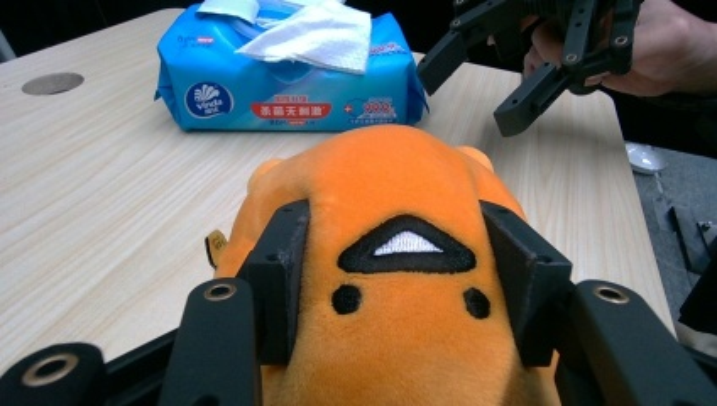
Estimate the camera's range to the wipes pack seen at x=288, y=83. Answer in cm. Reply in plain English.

The camera is 27.1cm from the wipes pack seen at x=288, y=83.

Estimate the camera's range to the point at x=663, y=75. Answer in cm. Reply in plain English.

The camera is 25.3cm from the point at x=663, y=75.

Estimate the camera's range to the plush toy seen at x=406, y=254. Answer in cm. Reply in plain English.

The camera is 8.3cm from the plush toy seen at x=406, y=254.

